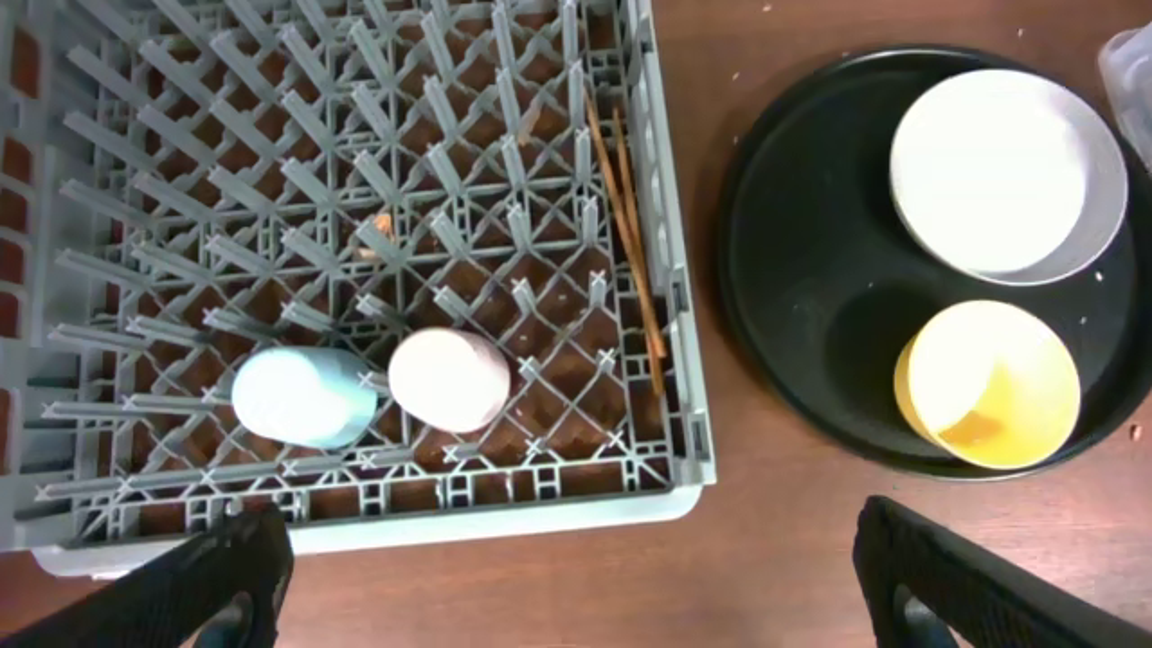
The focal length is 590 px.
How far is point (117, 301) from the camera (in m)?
0.47
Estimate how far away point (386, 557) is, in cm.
44.8
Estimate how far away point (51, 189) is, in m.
0.45
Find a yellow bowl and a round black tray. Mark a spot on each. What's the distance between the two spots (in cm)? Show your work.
Yellow bowl: pixel (985, 368), depth ≈ 45.5 cm
Round black tray: pixel (834, 287), depth ≈ 48.1 cm
Offset in the image plane ≈ 12.7 cm
Depth offset = 48.1 - 45.5 = 2.6 cm
Distance = √(offset in the image plane² + depth offset²) = √(12.7² + 2.6²) = 13.0 cm
